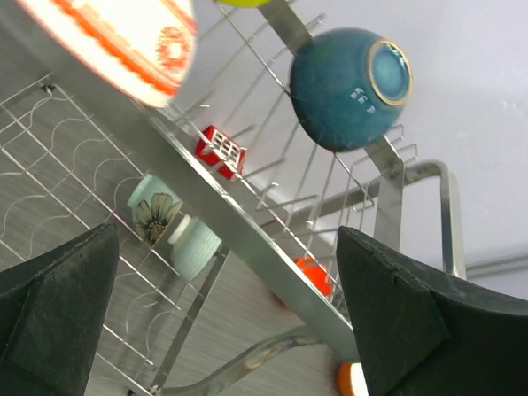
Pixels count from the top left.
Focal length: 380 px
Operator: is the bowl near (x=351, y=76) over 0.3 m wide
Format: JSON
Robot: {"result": false}
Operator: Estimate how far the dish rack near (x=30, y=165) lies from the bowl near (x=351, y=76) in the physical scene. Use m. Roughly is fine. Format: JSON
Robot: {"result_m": 0.43}
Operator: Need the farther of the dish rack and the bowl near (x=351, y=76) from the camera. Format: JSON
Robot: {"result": "dish rack"}
